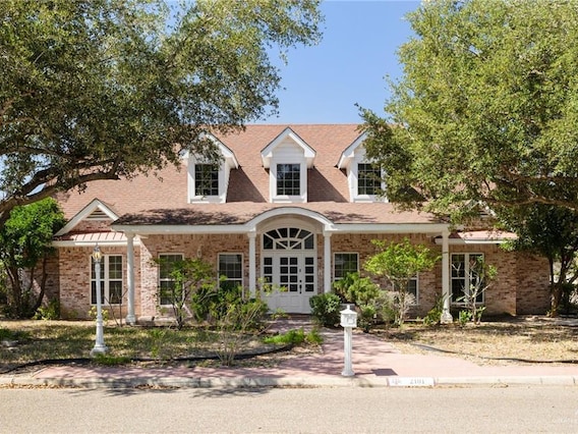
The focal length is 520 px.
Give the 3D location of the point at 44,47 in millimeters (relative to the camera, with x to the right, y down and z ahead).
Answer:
(-4658, -3224, 9886)

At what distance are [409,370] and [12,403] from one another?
6883 mm

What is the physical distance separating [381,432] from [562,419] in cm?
261

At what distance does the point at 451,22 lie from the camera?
1382 centimetres

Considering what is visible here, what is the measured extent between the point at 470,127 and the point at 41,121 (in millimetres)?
9134

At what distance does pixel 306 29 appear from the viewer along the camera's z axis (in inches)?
526

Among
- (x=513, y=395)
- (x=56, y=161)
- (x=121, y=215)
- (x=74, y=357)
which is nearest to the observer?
(x=513, y=395)

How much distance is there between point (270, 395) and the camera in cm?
850

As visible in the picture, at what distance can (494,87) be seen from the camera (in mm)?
11121

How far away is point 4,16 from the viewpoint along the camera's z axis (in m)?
9.46

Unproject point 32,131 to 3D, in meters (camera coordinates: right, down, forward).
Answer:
(-6.28, -2.08, 12.69)

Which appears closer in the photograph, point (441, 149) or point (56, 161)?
point (441, 149)

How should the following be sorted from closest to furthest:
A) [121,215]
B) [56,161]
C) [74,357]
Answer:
1. [74,357]
2. [56,161]
3. [121,215]

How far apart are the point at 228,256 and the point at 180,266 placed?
3095mm

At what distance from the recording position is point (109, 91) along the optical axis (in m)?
11.4

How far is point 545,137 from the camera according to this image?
10306 millimetres

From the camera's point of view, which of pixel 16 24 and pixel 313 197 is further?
pixel 313 197

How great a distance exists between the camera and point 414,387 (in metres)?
9.08

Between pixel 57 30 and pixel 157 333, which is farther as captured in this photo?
pixel 157 333

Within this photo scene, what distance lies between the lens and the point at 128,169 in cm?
1368

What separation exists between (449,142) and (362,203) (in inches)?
288

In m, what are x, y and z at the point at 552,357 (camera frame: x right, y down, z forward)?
(5.57, 2.97, 11.09)

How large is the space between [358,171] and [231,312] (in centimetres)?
962
